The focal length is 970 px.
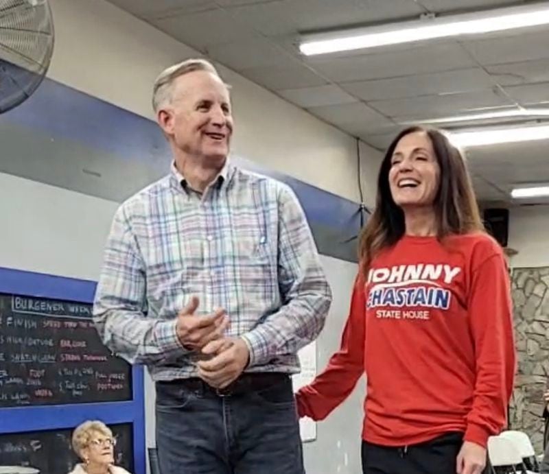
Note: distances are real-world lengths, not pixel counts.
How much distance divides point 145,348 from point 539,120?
654 centimetres

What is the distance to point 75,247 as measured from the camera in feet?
16.0

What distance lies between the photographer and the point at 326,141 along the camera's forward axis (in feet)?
26.4

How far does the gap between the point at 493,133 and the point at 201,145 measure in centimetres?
665

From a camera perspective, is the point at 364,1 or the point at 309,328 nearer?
the point at 309,328

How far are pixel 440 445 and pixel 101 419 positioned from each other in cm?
312

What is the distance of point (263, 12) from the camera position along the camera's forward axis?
538cm

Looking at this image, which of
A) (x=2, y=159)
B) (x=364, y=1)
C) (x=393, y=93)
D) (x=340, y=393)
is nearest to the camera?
(x=340, y=393)

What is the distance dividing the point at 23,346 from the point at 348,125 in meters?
4.36

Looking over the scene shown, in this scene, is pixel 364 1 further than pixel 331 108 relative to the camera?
No

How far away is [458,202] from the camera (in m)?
2.20

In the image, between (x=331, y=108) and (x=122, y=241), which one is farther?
(x=331, y=108)

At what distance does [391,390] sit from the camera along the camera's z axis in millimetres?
2160

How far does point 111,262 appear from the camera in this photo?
1.98 meters

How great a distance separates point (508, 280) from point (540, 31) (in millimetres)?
3855

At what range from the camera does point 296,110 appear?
24.7 feet

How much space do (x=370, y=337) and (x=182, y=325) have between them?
1.95 ft

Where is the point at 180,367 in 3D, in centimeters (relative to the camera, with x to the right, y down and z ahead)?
(-18, 25, 189)

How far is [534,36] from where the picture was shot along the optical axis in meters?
5.76

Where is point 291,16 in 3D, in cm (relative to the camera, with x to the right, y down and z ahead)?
(10, -123, 544)

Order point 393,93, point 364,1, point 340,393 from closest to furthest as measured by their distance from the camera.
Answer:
point 340,393 → point 364,1 → point 393,93

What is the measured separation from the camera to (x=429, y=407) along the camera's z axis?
6.91 feet

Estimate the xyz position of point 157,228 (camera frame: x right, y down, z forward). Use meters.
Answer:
(-0.24, -0.02, 1.97)
